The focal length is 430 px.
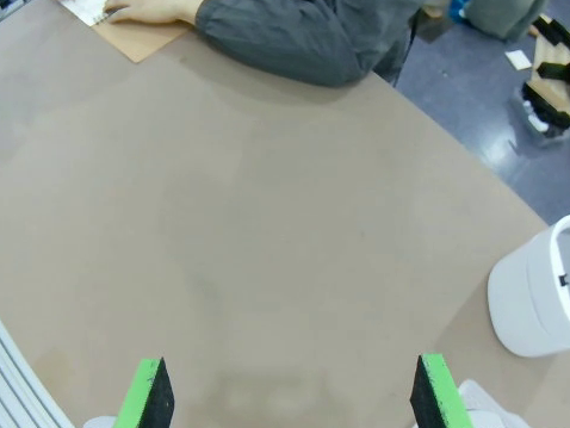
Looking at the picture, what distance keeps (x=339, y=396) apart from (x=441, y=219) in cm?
24.7

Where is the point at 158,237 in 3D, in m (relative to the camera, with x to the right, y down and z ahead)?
(-0.145, 0.026, 0.482)

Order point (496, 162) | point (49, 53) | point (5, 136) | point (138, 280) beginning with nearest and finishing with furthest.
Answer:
point (138, 280) < point (5, 136) < point (49, 53) < point (496, 162)

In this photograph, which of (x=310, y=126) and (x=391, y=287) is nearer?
(x=391, y=287)

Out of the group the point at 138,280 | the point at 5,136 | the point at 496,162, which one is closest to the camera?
the point at 138,280

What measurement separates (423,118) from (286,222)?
0.822 ft

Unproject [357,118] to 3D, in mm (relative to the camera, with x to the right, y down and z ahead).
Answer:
(95, -128, 564)

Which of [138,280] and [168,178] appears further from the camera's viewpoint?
[168,178]

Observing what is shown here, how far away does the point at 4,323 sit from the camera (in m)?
0.427

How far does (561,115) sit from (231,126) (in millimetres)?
1653

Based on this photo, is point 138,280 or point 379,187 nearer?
point 138,280

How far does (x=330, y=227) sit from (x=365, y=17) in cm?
26.8

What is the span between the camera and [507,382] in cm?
43.3

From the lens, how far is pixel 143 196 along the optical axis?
50.1 cm

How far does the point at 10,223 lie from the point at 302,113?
407mm

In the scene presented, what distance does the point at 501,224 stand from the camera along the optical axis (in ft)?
1.690

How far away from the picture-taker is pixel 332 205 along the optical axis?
51.0 centimetres

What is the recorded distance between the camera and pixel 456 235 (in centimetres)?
50.5

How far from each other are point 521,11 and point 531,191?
0.882m

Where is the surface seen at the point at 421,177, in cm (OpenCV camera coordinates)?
(17.4, -4.9, 53.5)

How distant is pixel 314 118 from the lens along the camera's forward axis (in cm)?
55.9

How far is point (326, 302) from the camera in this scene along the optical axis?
46.2cm

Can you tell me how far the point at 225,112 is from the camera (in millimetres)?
555
